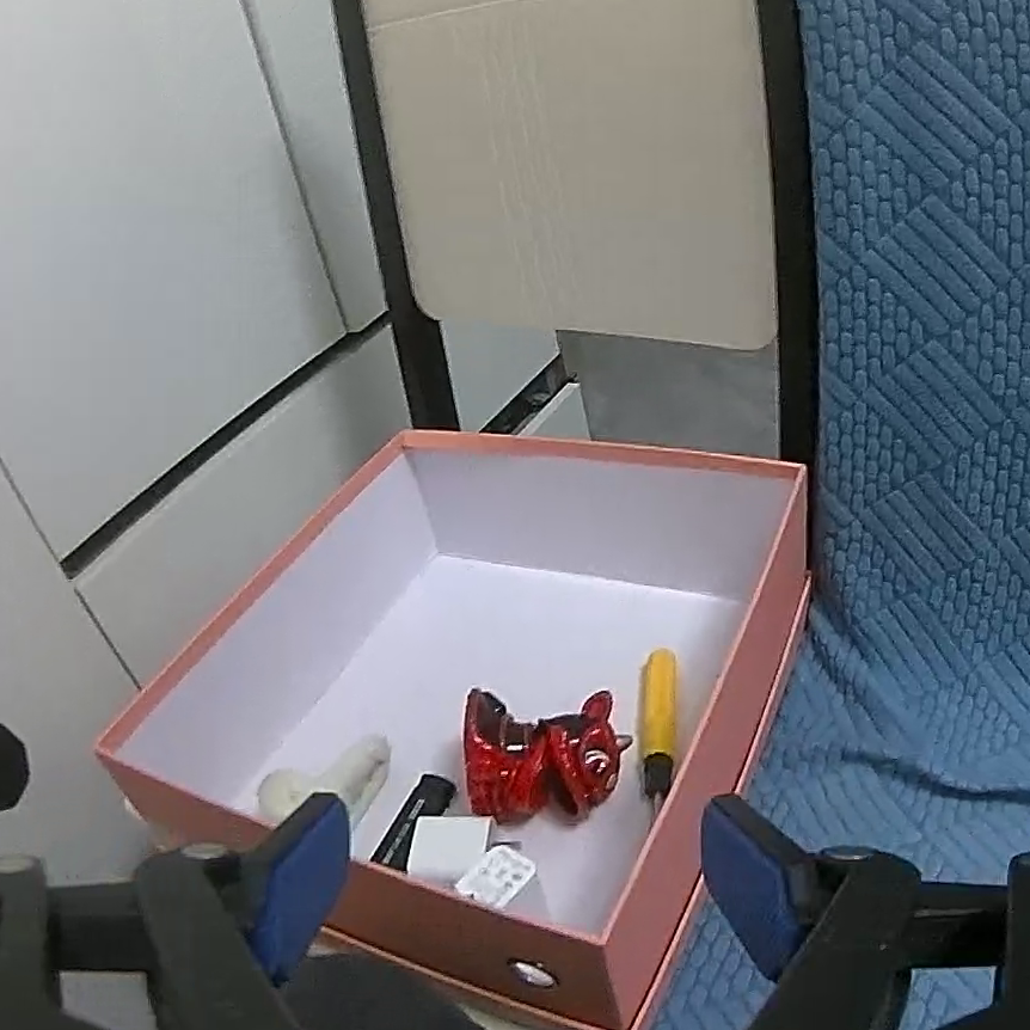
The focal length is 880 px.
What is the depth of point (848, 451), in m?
0.52
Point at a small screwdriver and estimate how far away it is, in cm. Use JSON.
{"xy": [657, 717], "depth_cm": 50.9}
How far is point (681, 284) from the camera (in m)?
0.53
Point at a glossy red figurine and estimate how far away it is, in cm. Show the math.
Pixel: (541, 753)
Edge pixels: (462, 756), (623, 760)
Size in the image = √((623 - 462)² + (760 - 756)²) = 161 px
Actual size ≈ 8.6 cm
Distance = focal length × actual size / size in the image = 880 × 8.6 / 161 = 47.0 cm
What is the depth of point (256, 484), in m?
0.76
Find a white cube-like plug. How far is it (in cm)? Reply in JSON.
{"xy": [448, 848], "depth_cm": 41.0}
